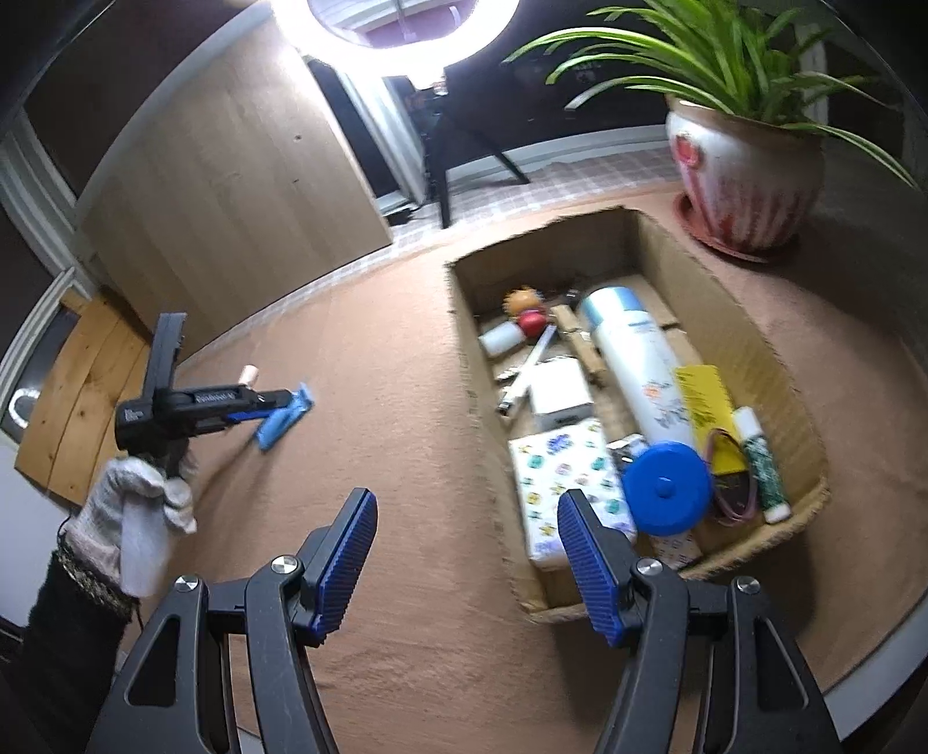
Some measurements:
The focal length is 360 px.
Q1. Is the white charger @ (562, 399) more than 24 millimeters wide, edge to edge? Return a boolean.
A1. True

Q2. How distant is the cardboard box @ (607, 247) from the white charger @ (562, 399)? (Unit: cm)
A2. 16.1 centimeters.

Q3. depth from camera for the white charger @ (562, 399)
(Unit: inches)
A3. 8.1 inches.

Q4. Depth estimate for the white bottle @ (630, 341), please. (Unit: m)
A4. 0.210 meters.

